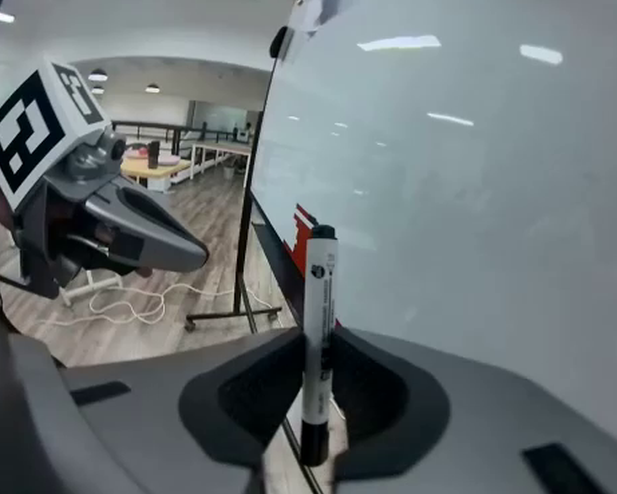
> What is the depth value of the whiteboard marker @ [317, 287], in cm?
10.7
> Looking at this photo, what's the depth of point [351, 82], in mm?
229
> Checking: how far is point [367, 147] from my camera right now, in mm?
212
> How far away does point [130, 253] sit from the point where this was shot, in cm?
12.2
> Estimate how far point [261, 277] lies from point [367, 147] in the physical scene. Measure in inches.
60.9
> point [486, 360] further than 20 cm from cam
No
